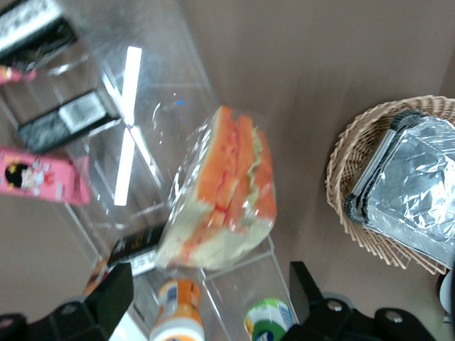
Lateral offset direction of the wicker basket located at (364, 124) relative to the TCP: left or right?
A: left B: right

B

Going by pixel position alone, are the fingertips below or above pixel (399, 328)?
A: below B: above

B

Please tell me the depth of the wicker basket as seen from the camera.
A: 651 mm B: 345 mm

B

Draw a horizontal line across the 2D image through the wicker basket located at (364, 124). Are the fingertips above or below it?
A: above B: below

B

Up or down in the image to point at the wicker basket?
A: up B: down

A

